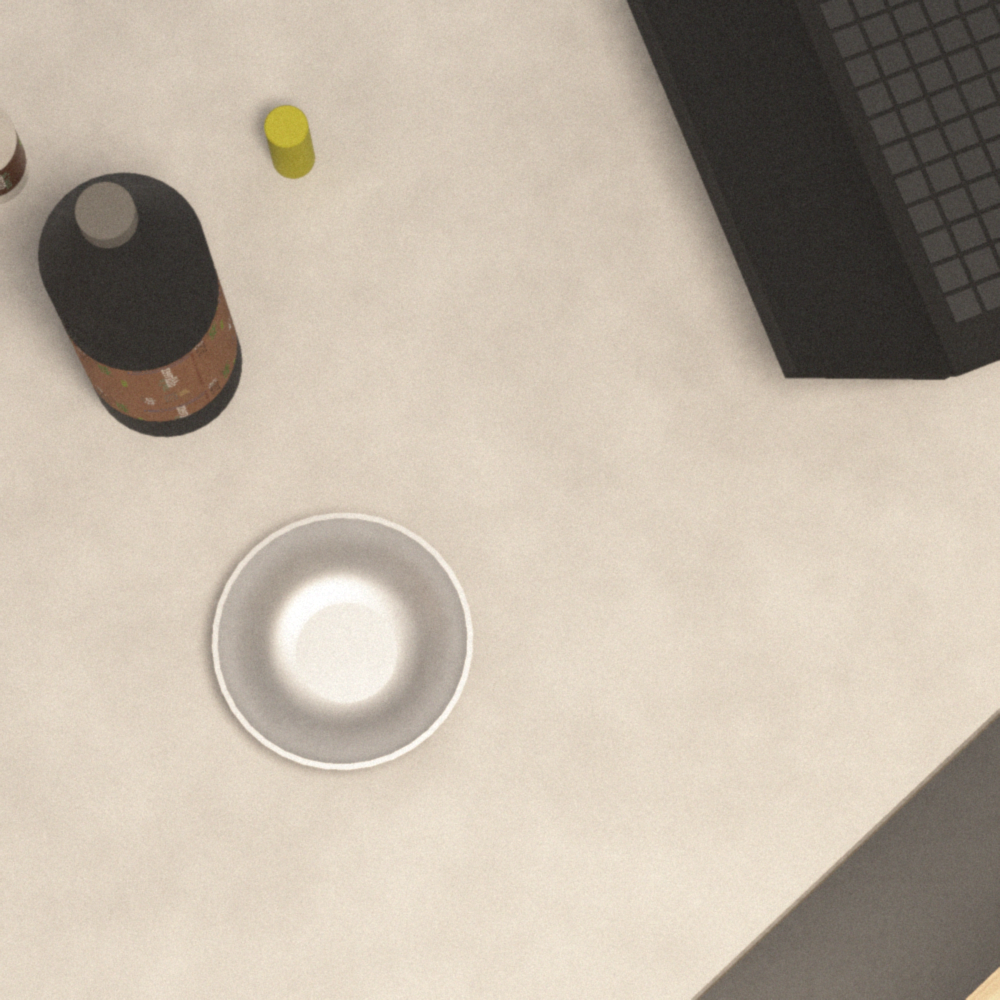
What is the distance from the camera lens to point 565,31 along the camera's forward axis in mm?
2372

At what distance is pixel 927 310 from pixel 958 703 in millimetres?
227

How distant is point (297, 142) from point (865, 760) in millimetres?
475

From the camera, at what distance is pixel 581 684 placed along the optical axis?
2.29 metres

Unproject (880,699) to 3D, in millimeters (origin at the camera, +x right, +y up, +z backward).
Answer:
(215, -113, -2284)

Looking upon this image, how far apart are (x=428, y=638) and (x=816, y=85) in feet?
1.28

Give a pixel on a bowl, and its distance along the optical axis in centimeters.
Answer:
[342,641], 229.2 centimeters

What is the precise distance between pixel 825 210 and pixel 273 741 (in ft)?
1.41

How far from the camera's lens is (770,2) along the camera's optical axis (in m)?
2.33

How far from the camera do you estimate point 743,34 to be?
7.479 feet

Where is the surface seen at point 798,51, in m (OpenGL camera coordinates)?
(0.172, 0.259, -2.331)

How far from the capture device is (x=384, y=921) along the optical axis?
7.422ft

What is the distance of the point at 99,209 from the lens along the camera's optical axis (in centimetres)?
203.0

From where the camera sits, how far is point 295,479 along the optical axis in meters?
2.32

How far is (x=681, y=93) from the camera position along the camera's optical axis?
2.18 metres
